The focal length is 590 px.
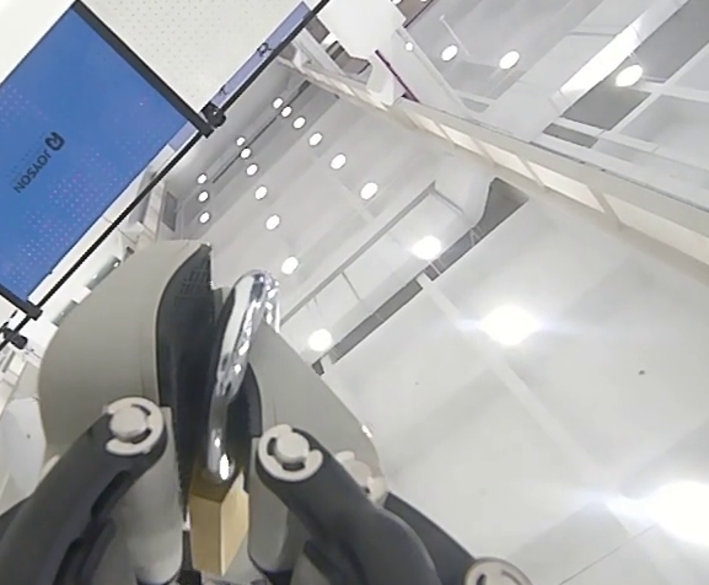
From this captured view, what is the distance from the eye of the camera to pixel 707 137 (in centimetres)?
904.6

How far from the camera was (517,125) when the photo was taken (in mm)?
10727

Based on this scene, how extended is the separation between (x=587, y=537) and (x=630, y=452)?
1.14 m

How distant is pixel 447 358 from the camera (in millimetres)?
9699

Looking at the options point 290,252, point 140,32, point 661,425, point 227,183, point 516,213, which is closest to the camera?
point 140,32

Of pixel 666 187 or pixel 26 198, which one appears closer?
pixel 26 198

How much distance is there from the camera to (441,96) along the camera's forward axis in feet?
38.20

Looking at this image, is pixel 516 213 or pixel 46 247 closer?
pixel 46 247

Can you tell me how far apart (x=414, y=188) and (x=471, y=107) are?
1808 mm

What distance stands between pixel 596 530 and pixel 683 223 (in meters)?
3.68

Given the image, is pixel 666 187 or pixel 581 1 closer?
pixel 666 187

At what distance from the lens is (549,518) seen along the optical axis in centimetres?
771.9

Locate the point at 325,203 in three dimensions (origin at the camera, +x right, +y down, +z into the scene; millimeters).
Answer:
(-596, -1790, 12038)

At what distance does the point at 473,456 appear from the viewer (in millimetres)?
8623

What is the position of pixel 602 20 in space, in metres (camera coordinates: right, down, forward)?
(4.103, -4.549, 10.786)

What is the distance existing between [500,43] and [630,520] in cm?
877.3

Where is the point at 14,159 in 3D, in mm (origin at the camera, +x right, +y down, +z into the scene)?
(-1814, -733, 2883)

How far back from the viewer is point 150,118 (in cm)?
294.3

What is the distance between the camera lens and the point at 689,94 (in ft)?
31.22

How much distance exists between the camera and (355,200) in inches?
465.36

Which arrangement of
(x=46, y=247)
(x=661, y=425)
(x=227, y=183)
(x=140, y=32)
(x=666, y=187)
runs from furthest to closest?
(x=227, y=183)
(x=666, y=187)
(x=661, y=425)
(x=46, y=247)
(x=140, y=32)

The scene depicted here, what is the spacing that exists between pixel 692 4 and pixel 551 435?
7.35 m

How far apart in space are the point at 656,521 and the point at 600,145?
557.6cm
